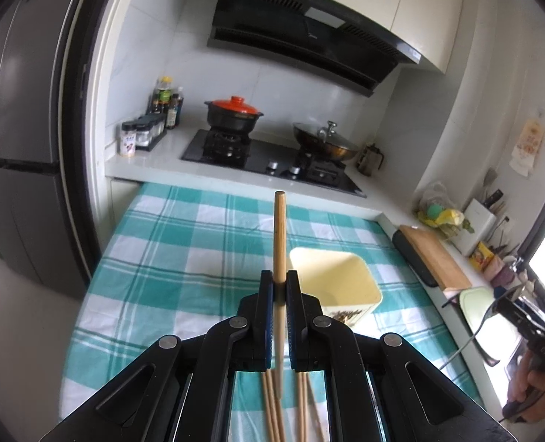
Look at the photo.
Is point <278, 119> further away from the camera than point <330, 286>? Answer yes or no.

yes

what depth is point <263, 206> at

around 71.3cm

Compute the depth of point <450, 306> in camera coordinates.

around 46.9cm

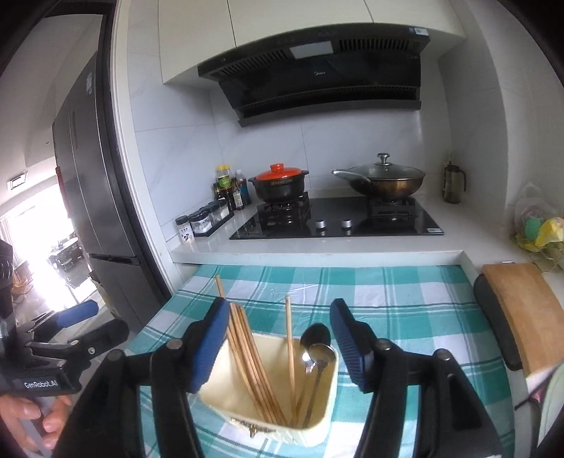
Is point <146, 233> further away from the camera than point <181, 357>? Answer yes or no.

yes

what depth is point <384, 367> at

around 6.9cm

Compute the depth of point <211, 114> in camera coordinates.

around 102.9cm

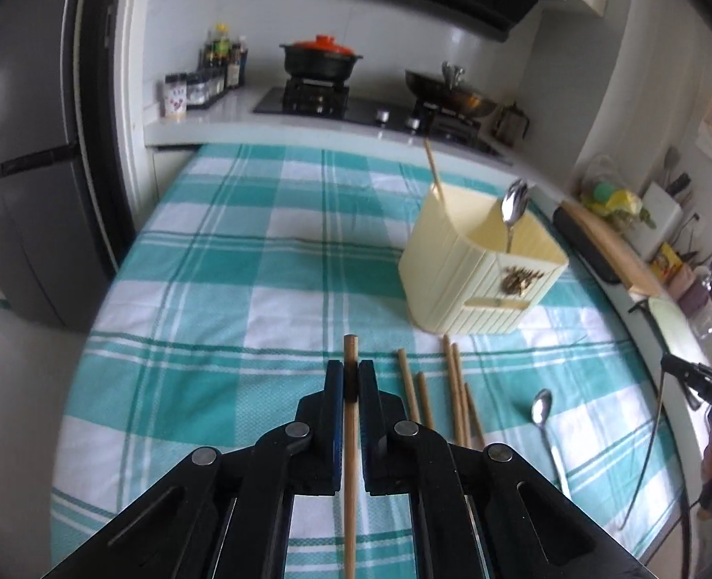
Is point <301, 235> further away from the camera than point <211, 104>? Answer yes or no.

no

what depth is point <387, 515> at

around 19.1cm

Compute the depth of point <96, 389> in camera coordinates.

around 19.3cm

